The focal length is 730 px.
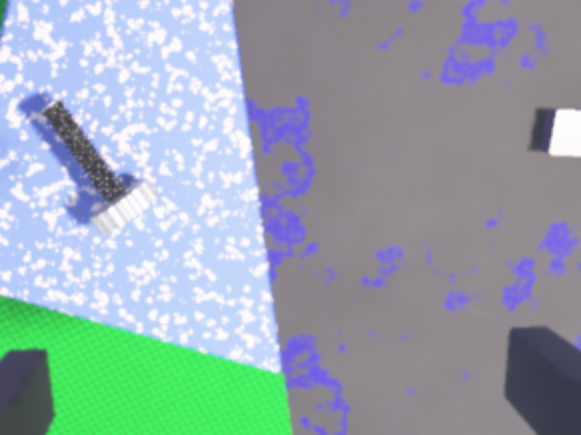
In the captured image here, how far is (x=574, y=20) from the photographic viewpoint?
41.2 cm

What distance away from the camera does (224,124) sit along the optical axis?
406 millimetres

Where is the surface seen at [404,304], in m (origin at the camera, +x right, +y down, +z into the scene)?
(0.067, 0.053, 0.439)

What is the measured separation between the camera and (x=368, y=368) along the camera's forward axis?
44.7 cm

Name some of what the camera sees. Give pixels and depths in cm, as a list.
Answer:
- bolt (100, 170): 37.9 cm

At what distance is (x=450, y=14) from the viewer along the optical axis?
1.326 feet

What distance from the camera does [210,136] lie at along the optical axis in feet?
1.33

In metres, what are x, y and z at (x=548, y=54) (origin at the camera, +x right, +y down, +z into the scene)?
(0.137, -0.085, 0.415)

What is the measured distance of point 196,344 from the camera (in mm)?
434

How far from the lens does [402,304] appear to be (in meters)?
0.44

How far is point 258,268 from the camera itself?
42.7 cm
